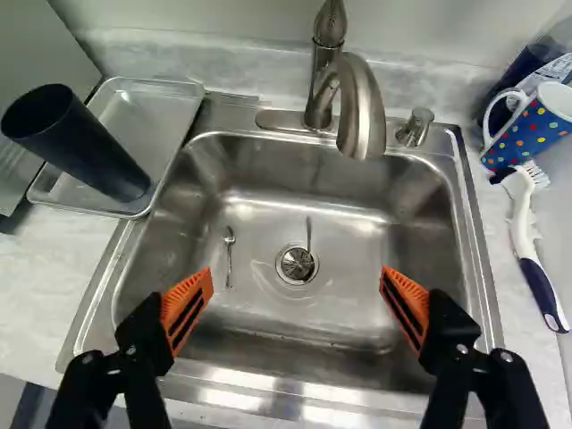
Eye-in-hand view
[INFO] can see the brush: yes
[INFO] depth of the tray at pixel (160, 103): 48.1 centimeters
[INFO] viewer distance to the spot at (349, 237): 59.0 centimeters
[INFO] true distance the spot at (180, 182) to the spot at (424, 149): 50.8 centimeters
